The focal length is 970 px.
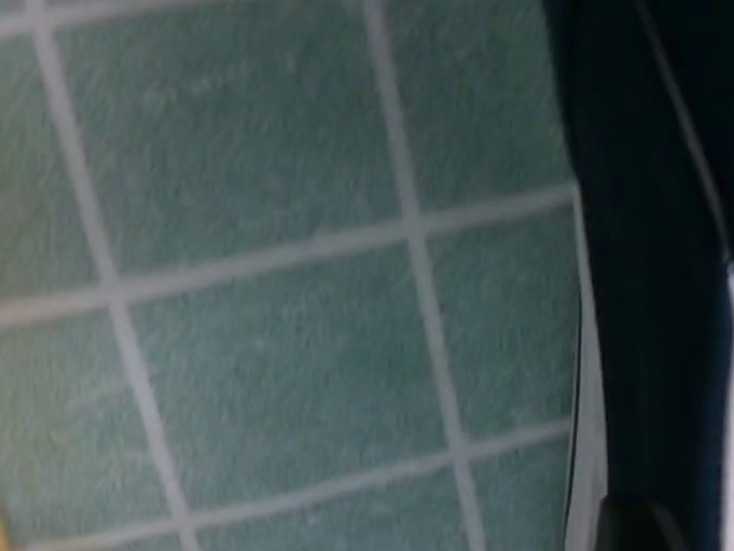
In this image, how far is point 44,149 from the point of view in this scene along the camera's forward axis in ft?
0.50

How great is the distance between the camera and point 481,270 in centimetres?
16.3

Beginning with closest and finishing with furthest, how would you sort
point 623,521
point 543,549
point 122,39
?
point 623,521 → point 122,39 → point 543,549

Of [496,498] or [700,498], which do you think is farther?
[496,498]

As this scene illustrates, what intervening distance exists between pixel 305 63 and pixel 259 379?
5.2 cm

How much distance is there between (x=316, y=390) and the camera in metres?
0.16

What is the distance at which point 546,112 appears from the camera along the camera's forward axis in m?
0.16

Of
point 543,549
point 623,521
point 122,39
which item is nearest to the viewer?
point 623,521

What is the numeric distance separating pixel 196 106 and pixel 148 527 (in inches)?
2.78

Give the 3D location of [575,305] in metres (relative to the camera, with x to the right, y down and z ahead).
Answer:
(0.036, 0.005, 0.165)

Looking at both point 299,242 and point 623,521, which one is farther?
point 299,242

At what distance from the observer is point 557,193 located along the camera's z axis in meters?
0.16

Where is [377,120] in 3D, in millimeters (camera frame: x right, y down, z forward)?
(2, -25, 157)

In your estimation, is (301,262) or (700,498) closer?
(700,498)

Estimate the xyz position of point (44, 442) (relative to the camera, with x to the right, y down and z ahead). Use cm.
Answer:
(-5.2, 2.7, 16.2)

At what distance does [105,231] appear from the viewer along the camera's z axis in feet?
0.51

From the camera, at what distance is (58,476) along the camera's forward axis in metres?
0.16

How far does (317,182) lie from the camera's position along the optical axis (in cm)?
15.8

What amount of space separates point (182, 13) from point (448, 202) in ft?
0.16

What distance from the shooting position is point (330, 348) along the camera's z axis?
16.3 cm

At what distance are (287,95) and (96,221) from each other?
0.116 feet

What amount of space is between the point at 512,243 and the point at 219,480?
6.4cm
